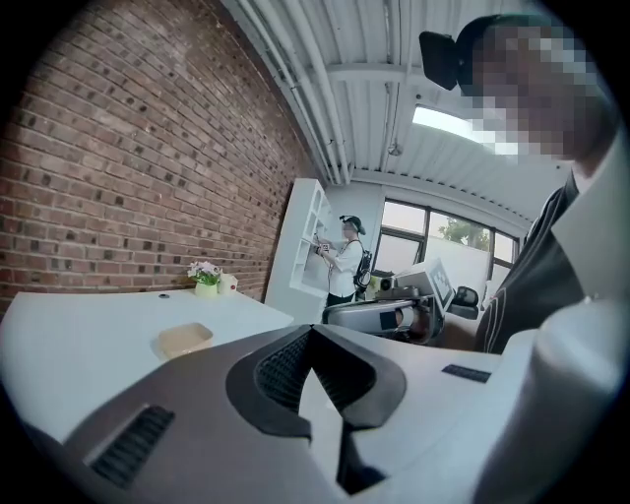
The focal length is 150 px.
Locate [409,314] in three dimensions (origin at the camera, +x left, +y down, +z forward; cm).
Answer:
(-10.7, 7.0, 14.2)

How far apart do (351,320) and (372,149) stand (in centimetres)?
265.5

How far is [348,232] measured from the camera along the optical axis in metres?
1.70

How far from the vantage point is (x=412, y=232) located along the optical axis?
262.8cm

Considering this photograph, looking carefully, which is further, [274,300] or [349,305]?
[274,300]

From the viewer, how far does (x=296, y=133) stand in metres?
1.42

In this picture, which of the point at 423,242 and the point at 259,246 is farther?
the point at 423,242

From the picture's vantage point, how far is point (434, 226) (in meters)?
2.54

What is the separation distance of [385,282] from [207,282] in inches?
33.83

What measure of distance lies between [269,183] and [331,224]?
153.5 cm

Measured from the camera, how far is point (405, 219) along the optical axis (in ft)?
8.77

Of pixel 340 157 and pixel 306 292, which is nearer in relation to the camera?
pixel 306 292

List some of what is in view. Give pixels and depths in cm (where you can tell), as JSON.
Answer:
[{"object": "container", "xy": [185, 340], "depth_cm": 35.9}, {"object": "white table", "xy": [79, 344]}, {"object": "small flower pot", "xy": [205, 277], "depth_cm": 70.1}]

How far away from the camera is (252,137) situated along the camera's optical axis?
2.993 feet

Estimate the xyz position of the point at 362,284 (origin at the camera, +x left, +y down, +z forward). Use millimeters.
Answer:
(-586, 390, 1699)

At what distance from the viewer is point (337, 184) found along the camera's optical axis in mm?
2623

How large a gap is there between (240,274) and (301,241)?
2.174 ft

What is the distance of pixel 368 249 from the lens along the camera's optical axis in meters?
2.51
